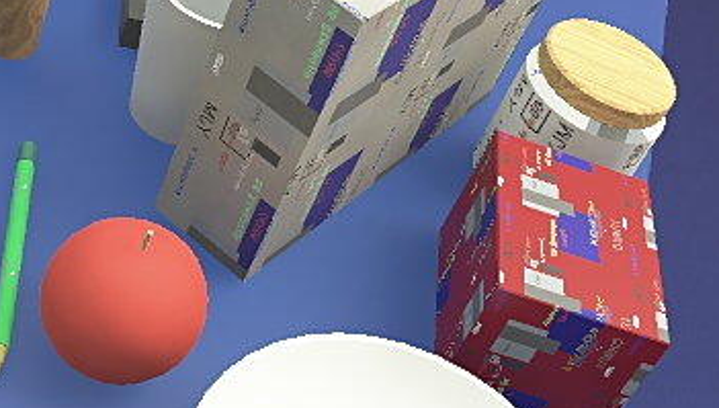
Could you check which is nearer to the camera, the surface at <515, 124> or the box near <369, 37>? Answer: the box near <369, 37>
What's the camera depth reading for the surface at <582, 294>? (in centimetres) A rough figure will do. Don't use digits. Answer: sixty-three centimetres
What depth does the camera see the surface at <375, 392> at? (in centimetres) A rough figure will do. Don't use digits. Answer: sixty-one centimetres
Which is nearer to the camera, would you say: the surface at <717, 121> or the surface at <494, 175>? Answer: the surface at <494, 175>
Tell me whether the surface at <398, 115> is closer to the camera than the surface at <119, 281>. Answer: nope
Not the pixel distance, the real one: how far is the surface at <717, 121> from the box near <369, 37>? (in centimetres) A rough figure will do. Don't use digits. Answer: two hundred eight centimetres
